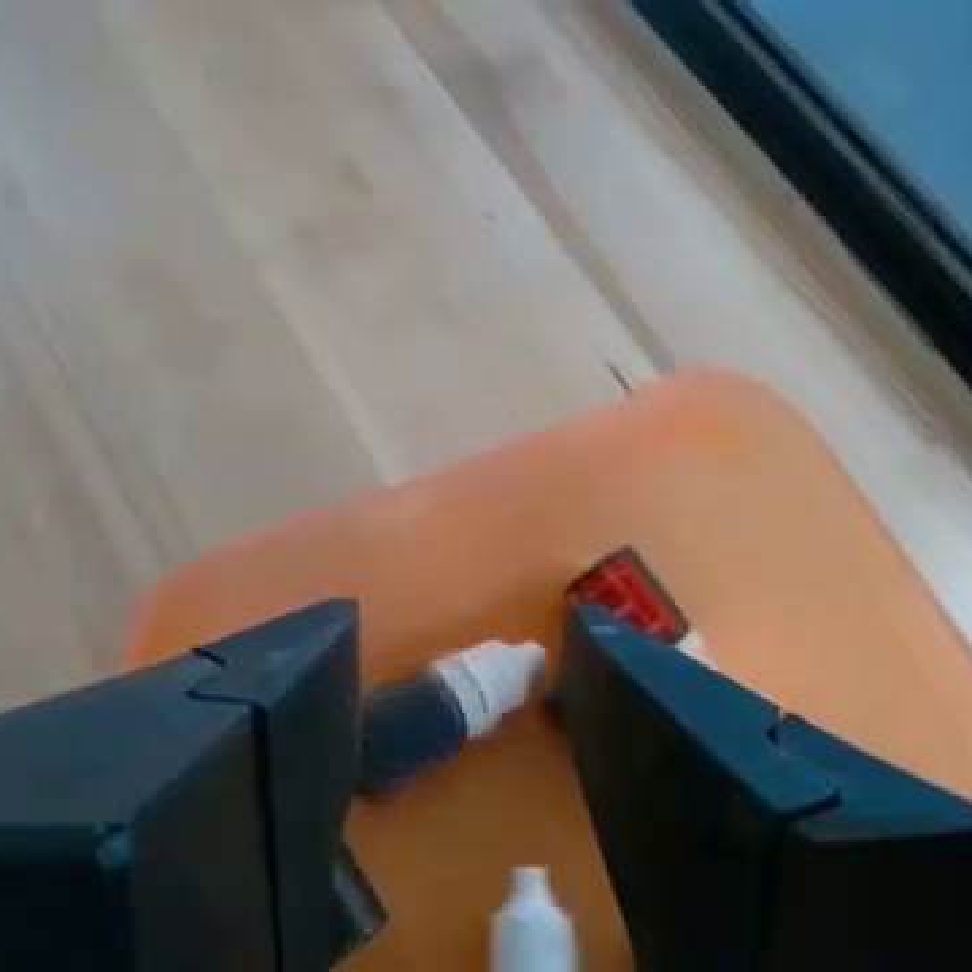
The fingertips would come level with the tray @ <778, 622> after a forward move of 9.1 cm.
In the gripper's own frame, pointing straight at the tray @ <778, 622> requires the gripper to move down.
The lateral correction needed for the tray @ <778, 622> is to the right.
